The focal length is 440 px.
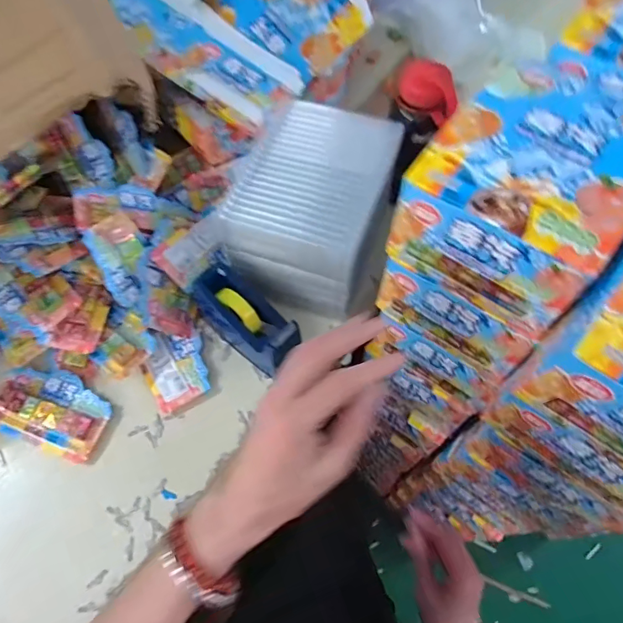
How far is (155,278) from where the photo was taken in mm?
518

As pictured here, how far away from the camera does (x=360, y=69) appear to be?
795mm

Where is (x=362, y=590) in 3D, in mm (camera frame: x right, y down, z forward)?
(71, 392, 583)

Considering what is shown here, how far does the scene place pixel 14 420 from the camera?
47.7 cm

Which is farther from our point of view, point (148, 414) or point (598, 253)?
point (148, 414)

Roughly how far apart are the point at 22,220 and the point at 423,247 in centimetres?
43.2

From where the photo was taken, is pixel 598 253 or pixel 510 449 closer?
pixel 598 253

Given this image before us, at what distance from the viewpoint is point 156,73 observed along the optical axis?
1.913 feet

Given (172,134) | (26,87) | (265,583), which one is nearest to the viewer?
(26,87)

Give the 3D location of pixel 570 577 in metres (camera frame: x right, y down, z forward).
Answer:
(0.622, 0.644, 1.026)

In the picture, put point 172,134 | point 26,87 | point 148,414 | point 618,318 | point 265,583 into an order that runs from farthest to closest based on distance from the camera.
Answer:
point 172,134
point 265,583
point 148,414
point 26,87
point 618,318

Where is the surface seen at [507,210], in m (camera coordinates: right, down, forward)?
(0.141, -0.070, 0.336)

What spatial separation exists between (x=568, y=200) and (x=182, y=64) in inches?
19.29

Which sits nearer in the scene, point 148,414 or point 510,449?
point 510,449

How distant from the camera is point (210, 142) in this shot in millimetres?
620

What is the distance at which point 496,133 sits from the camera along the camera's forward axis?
1.208 feet

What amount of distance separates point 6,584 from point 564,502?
0.584 meters

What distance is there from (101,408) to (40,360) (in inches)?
4.30

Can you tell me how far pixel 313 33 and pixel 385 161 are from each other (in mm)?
286

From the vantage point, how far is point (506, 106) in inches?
15.07

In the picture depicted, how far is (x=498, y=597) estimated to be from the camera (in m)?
0.929

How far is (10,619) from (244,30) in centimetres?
78.0

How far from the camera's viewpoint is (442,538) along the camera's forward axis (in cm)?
42.8
